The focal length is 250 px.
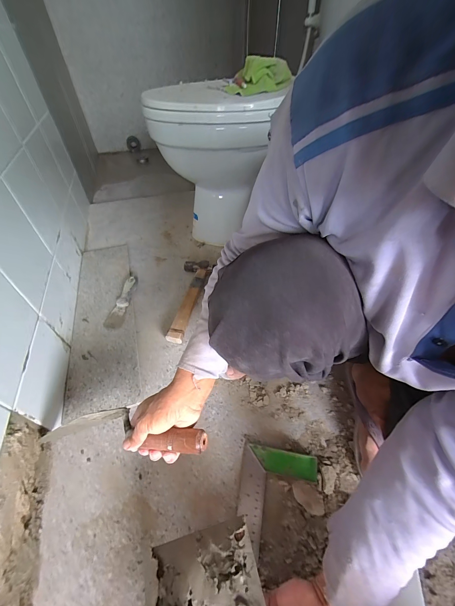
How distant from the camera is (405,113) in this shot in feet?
0.50

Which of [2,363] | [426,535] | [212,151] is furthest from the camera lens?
[212,151]

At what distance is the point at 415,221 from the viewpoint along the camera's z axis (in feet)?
0.53

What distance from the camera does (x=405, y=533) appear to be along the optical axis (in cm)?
25.8

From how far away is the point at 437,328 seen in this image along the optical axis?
212 millimetres

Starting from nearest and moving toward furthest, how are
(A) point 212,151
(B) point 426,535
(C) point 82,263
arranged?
(B) point 426,535, (A) point 212,151, (C) point 82,263

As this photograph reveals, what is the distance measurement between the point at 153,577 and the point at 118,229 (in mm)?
926

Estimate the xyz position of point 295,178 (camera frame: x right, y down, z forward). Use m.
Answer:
(0.057, -0.104, 0.206)

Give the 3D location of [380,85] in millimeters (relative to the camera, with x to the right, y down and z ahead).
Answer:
(93, -133, 151)

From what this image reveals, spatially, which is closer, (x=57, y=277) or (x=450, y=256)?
(x=450, y=256)

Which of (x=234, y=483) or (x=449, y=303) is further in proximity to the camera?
(x=234, y=483)

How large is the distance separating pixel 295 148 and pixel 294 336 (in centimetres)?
14.5

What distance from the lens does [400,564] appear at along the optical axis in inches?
10.13

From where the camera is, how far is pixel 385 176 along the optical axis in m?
0.17

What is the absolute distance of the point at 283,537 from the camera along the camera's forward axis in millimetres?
376

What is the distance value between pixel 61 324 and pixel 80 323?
2.39 inches

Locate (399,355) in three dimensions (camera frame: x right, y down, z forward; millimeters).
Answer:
(175, 53, 252)

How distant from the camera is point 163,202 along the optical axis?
3.628ft

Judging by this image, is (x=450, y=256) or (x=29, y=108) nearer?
(x=450, y=256)

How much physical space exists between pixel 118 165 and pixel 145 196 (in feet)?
1.27

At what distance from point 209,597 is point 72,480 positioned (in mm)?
293

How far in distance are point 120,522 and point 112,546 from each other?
27 mm

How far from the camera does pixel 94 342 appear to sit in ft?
1.98
